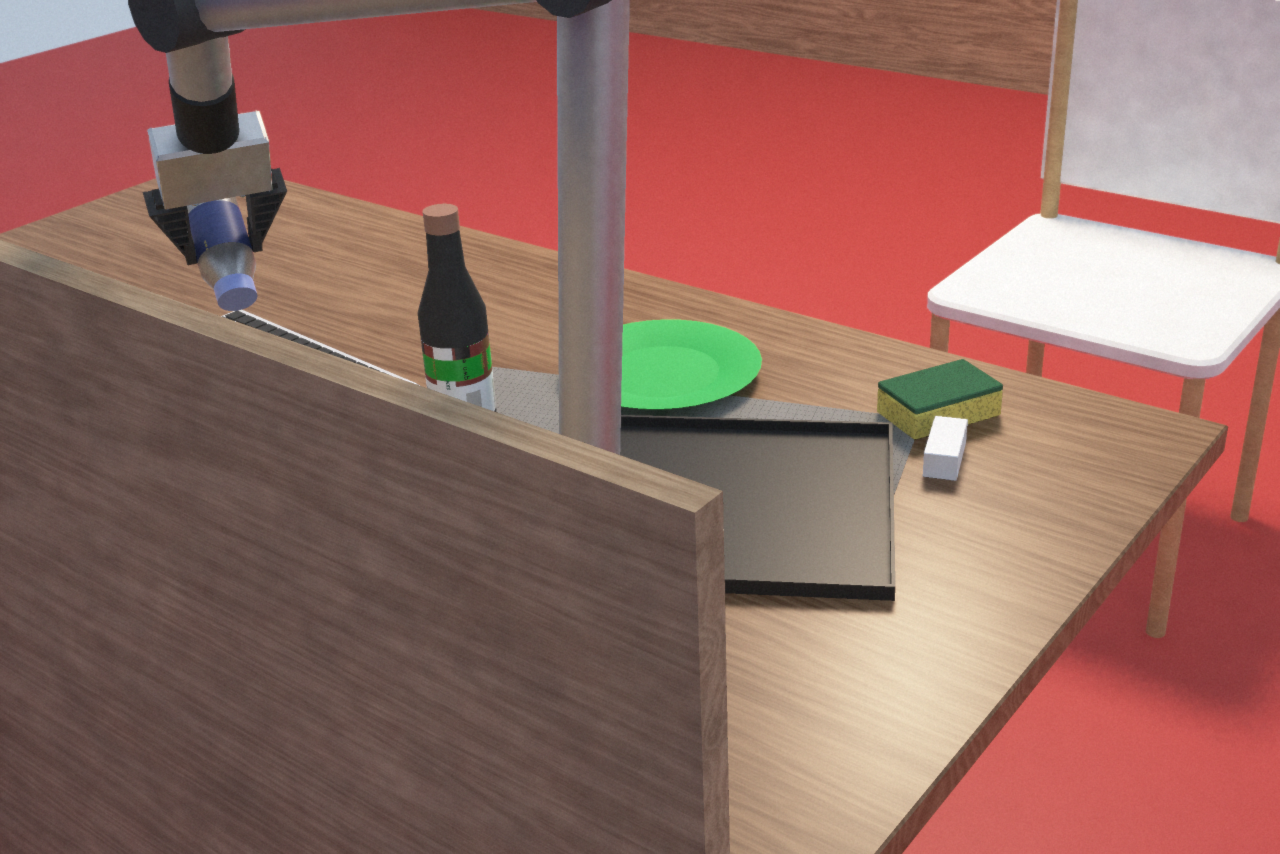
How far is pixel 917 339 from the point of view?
3119 mm

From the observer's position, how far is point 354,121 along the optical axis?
4.639 m

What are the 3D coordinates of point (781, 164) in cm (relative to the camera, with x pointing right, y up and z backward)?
(39.2, 72.8, -411.5)

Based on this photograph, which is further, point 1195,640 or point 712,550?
point 1195,640

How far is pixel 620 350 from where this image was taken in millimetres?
911

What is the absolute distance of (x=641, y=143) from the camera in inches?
170.39

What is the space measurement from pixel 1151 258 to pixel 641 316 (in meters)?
1.053

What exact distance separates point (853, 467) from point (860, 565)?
0.151 m

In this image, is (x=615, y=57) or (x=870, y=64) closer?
(x=615, y=57)

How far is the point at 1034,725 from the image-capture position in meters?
2.049

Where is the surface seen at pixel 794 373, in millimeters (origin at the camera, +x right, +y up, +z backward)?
(153, 53, -1471)

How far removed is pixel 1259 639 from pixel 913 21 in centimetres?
301.6

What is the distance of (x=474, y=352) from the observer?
129.7 cm

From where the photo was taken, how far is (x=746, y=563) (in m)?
1.179

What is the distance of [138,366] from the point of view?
2.708 feet

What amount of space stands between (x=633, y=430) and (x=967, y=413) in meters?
0.306

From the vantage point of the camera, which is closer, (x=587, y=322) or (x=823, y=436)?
(x=587, y=322)
